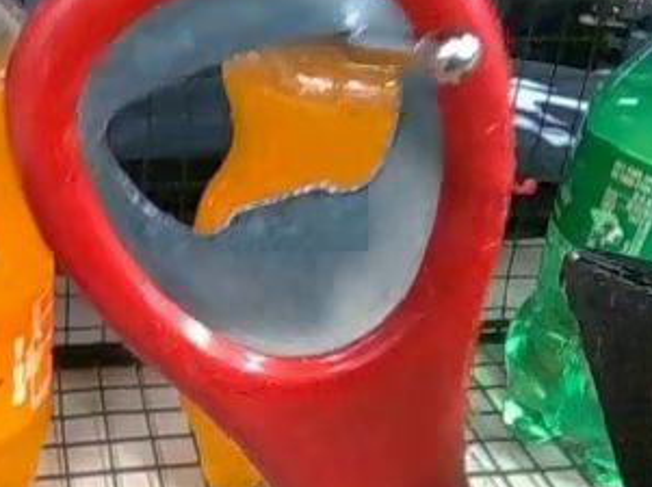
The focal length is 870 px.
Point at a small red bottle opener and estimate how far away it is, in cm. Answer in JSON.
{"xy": [351, 427], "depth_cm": 8.8}
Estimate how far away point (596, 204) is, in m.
0.236
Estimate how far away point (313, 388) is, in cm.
8.5
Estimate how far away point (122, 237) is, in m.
0.083
